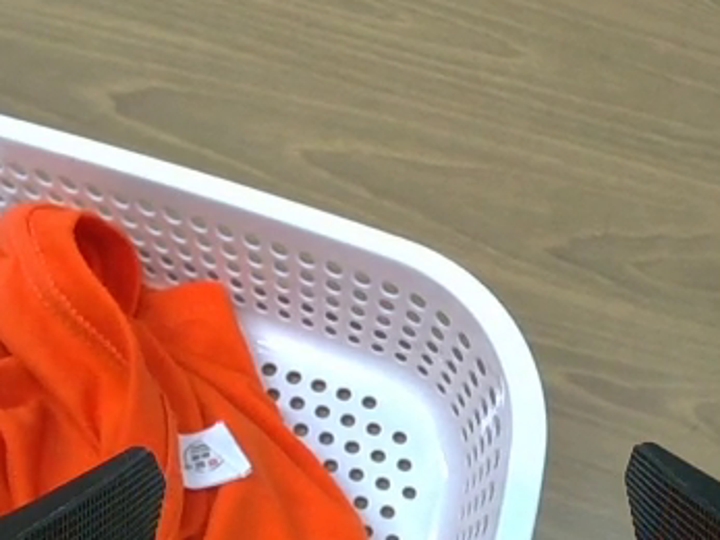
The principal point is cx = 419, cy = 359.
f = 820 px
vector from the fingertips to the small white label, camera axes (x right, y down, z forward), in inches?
(-2.7, 0.7, 5.7)

